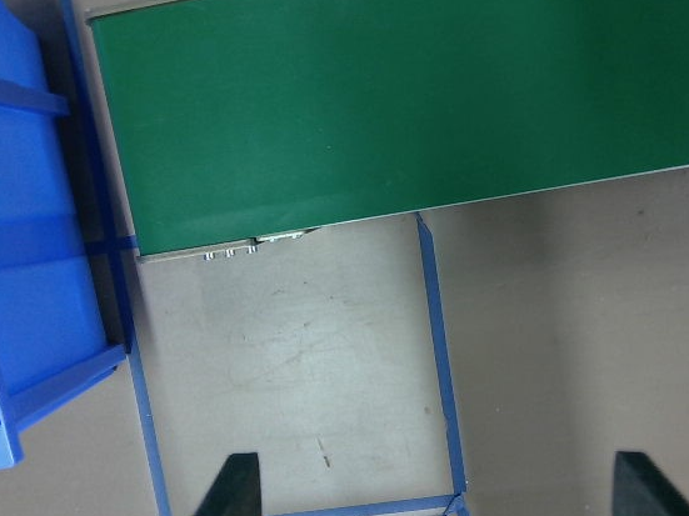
Need depth of the blue bin at (53, 352) from the camera.

0.385 m

Is the blue bin at (53, 352) on the gripper's right or left side?

Left

